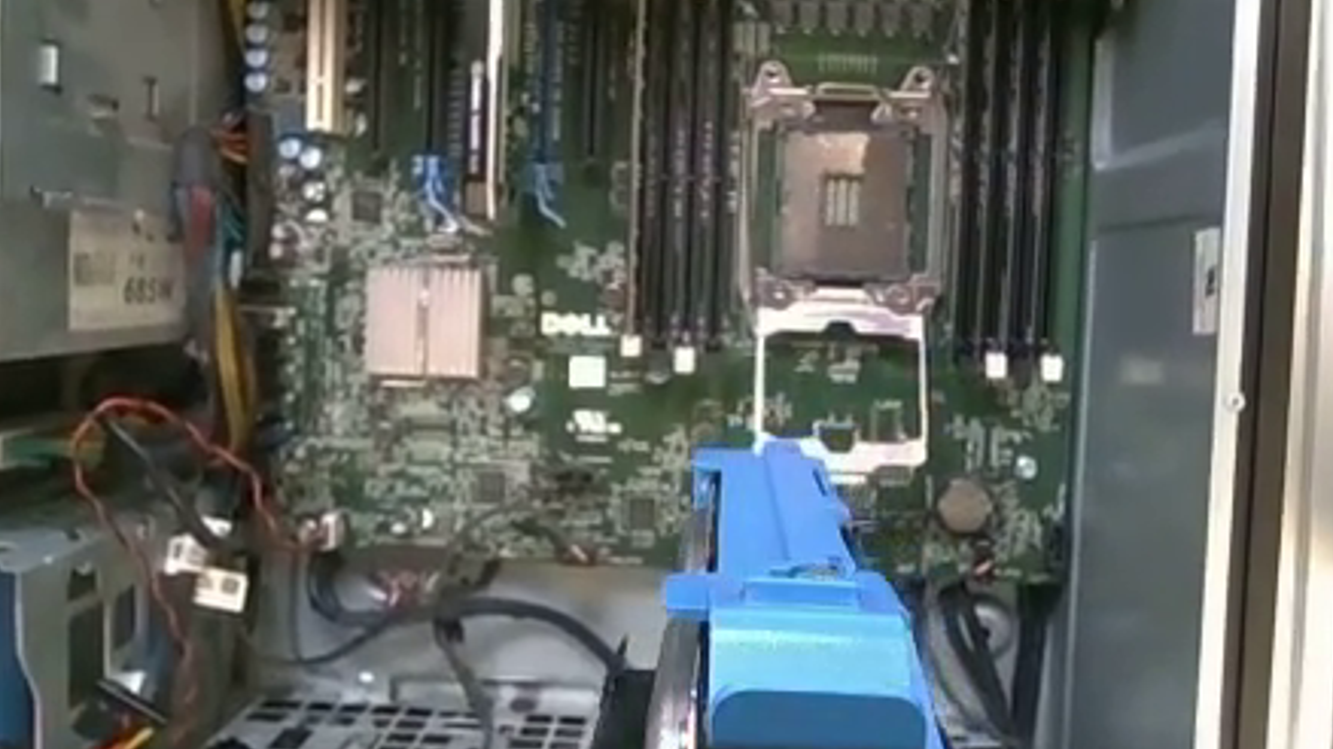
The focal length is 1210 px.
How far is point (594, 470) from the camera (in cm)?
47.4
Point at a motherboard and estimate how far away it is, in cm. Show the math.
Position in the image: (677, 117)
Opposite edges: (258, 156), (1082, 184)
Size in pixels = √((1082 - 258)² + (184 - 156)²) = 824 px
Actual size ≈ 31.7 cm
Depth = focal length × actual size / size in pixels = 1210 × 31.7 / 824 = 46.5 cm
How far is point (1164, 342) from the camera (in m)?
0.380
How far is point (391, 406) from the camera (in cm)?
47.5
